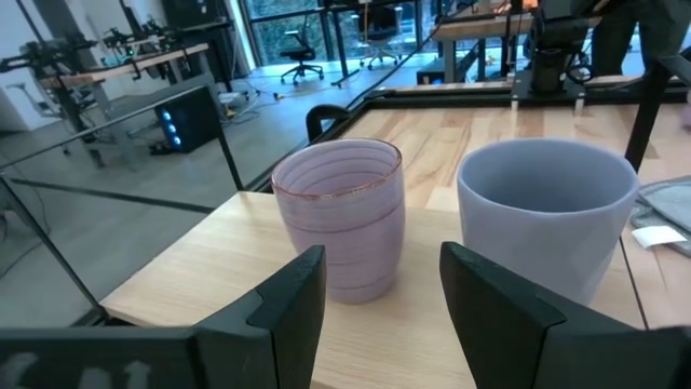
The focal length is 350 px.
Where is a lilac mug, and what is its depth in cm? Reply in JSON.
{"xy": [339, 216], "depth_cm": 20.5}
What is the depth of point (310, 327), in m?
0.083
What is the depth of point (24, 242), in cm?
229.7
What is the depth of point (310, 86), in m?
4.807
